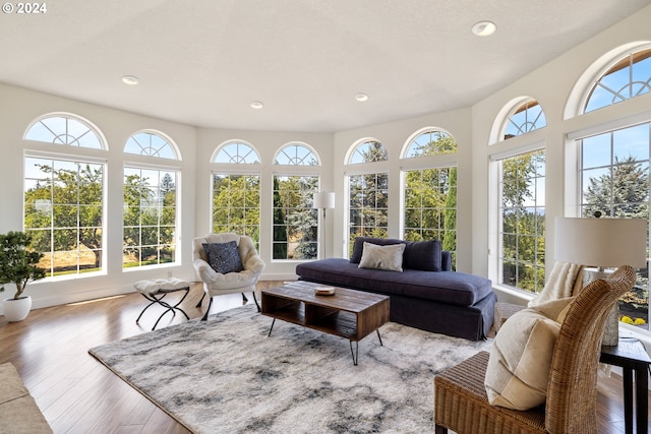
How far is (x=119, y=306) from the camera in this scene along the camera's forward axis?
4.10 m

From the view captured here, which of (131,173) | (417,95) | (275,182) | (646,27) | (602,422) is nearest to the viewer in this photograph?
(602,422)

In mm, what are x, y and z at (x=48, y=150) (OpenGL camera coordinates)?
(-3629, 866, -4074)

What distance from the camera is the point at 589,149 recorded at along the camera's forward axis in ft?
9.50

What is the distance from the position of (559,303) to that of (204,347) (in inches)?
107

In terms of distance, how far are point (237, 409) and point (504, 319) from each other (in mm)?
1976

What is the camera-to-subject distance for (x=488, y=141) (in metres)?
4.08

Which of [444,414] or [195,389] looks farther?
[195,389]

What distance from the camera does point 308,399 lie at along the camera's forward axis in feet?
6.77

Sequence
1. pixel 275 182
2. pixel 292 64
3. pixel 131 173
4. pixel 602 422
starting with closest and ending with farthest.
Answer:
1. pixel 602 422
2. pixel 292 64
3. pixel 131 173
4. pixel 275 182

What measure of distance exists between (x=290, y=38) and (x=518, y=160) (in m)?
2.98

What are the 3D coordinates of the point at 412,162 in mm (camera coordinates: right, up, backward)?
(1388, 876, -4965)

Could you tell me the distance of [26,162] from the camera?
397 cm

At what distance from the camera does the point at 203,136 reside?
18.3ft

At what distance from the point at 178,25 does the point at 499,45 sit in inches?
111

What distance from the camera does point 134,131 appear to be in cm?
483

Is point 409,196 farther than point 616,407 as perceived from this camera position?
Yes

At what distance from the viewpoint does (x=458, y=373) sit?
5.16ft

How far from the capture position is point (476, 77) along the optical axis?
3.50m

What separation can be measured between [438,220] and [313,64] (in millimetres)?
2920

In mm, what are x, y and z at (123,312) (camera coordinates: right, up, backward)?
(-2494, -1181, -3844)

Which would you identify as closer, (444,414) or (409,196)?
(444,414)

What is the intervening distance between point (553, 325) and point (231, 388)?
1.99 meters
